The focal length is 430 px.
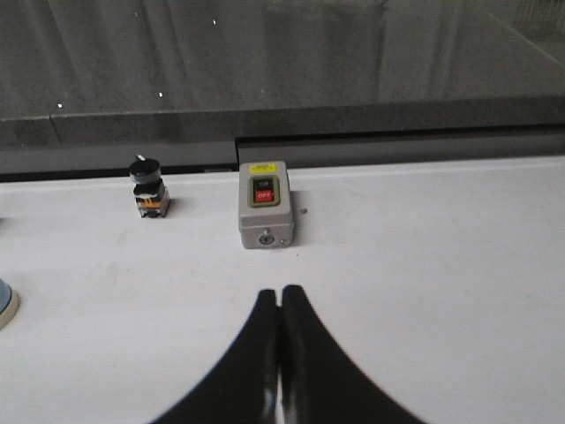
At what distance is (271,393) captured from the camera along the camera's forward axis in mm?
68

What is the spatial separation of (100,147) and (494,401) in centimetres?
52.0

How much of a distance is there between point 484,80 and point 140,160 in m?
0.447

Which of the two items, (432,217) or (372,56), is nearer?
(432,217)

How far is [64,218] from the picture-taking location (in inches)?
20.97

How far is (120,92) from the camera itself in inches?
22.94

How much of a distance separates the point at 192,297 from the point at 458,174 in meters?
0.376

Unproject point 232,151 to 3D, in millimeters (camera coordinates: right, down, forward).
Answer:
(-64, -69, 592)

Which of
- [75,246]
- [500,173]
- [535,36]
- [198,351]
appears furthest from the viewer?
[535,36]

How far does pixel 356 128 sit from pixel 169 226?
0.262 m

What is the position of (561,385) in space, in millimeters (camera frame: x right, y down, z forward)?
(223, 145, 346)

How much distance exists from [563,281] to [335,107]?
12.00 inches

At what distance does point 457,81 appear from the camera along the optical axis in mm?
577

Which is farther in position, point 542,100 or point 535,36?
point 535,36

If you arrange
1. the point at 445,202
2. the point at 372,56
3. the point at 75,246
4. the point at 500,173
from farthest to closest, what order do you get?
the point at 372,56, the point at 500,173, the point at 445,202, the point at 75,246

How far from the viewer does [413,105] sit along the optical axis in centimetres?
53.7

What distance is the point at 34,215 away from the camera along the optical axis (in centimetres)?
53.9

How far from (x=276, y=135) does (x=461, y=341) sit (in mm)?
337

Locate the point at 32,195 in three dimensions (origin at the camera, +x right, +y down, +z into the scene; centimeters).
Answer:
(-32.2, -0.8, 57.2)

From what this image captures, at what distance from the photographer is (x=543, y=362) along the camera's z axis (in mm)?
362

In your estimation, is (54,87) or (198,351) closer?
(198,351)

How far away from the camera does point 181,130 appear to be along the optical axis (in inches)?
21.69

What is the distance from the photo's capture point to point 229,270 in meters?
0.457
